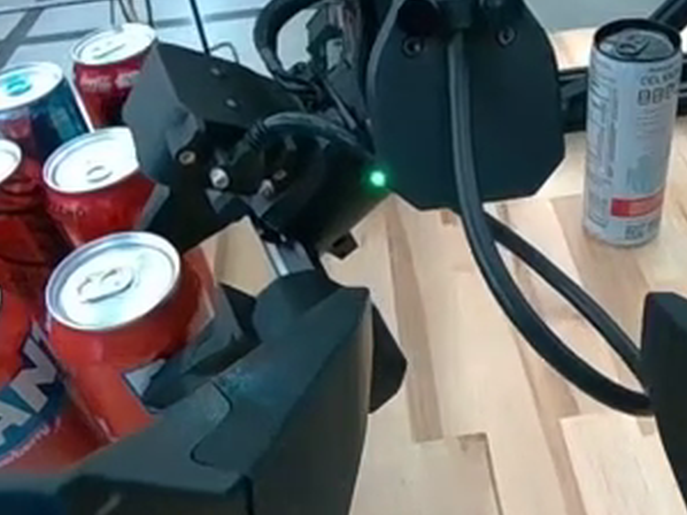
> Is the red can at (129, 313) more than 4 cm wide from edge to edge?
yep
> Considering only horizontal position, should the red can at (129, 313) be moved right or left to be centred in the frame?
right
